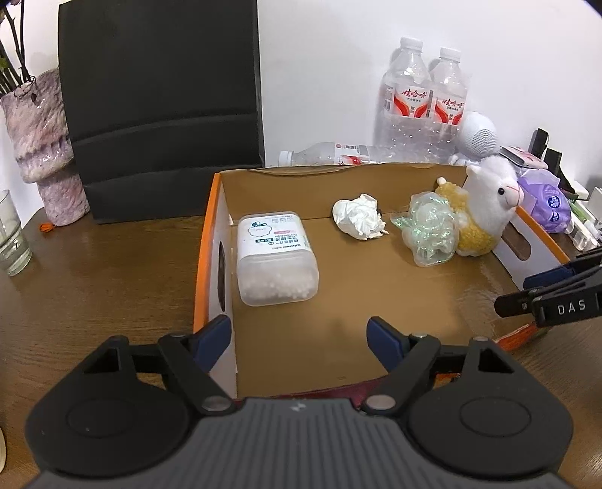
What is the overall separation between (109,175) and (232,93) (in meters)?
0.188

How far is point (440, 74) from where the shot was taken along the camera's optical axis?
307mm

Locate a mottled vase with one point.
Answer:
[41,150]

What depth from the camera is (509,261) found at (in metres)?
0.257

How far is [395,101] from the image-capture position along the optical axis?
32.7 cm

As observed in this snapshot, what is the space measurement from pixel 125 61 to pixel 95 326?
27.3 centimetres

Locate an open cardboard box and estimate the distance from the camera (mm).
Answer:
(210,240), 195 mm

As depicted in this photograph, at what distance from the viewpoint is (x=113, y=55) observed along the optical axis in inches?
7.64

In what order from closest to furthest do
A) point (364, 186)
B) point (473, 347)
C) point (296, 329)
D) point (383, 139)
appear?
point (473, 347), point (296, 329), point (364, 186), point (383, 139)

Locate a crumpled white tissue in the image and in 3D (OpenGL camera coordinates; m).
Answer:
(359, 216), at (0.062, 0.037, -0.287)

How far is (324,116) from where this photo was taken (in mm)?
383

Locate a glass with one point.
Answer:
(11, 233)

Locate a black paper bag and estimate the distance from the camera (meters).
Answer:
(161, 94), 0.235 meters

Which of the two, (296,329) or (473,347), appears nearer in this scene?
(473,347)

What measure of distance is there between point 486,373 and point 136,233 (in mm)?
360

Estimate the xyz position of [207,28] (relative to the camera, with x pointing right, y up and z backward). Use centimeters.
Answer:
(-8.9, 21.6, -19.6)

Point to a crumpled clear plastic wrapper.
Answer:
(429,233)

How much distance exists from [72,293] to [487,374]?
0.351 metres

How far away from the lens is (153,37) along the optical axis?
0.193m

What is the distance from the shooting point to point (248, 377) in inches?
7.26

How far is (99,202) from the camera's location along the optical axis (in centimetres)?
30.3

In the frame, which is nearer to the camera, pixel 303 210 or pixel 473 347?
pixel 473 347

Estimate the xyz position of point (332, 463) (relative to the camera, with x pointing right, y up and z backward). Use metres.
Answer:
(0.006, -0.039, -0.041)
